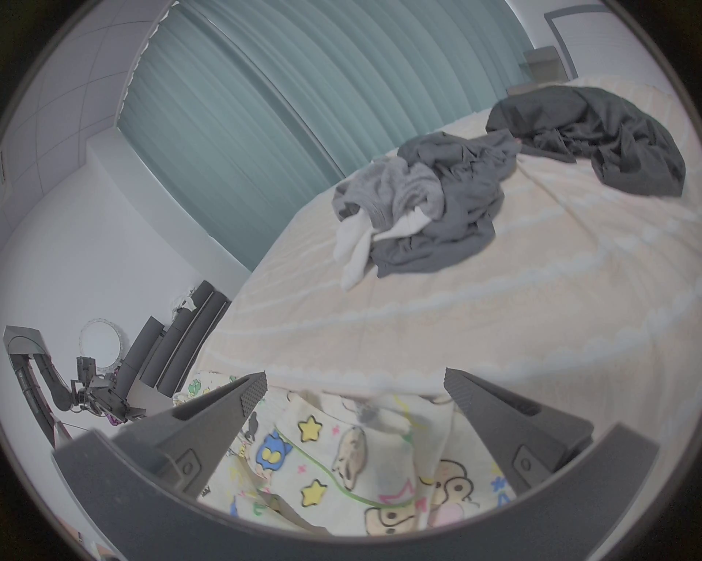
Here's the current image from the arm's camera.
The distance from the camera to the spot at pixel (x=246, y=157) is 124.7 cm.
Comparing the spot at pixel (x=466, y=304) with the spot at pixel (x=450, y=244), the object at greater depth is the spot at pixel (x=450, y=244).
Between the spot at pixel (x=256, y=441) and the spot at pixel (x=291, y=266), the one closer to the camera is the spot at pixel (x=256, y=441).
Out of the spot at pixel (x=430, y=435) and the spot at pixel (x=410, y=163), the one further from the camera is the spot at pixel (x=410, y=163).
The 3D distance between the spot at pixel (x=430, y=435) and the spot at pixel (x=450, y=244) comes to 17.7 cm.
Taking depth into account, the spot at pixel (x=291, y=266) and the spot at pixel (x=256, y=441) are 42.7 cm apart.
